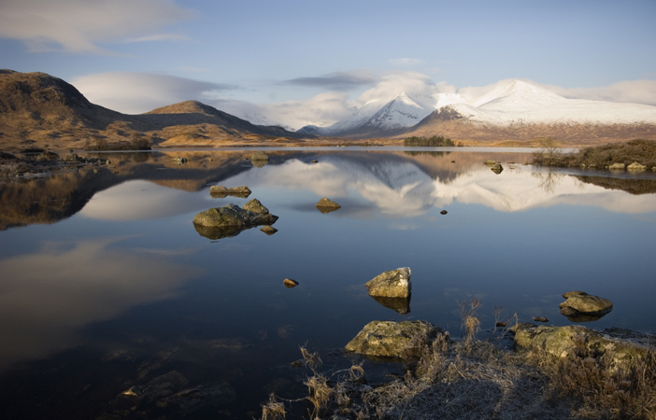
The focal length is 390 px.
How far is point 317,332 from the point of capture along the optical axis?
791 centimetres

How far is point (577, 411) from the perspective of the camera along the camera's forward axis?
5.12 metres

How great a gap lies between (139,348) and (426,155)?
248ft

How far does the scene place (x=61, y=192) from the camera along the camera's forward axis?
87.6ft

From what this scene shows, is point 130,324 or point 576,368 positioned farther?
point 130,324

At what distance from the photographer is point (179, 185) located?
32406 mm

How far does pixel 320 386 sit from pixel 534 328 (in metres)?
4.42

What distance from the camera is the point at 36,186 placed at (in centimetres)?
2925

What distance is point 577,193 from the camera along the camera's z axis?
1089 inches

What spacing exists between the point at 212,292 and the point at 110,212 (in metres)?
13.8

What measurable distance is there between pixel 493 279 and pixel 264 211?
11.5 m

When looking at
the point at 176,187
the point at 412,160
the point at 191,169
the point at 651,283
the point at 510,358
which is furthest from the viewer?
the point at 412,160

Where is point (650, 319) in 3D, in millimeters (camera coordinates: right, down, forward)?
(7026, 2390, 8398)

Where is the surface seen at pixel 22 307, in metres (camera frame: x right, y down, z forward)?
(-7.14, 2.29, 9.03)

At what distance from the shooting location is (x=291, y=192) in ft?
92.3

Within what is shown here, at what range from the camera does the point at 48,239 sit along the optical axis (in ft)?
49.2

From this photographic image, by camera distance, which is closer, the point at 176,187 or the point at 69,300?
the point at 69,300

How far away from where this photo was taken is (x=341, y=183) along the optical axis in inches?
1292

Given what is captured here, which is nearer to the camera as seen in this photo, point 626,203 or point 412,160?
point 626,203

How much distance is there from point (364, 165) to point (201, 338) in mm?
43408

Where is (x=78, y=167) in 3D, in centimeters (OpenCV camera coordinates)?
(-3109, -529, 4800)

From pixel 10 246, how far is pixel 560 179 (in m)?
40.7

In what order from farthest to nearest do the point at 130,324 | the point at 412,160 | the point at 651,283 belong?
the point at 412,160 → the point at 651,283 → the point at 130,324
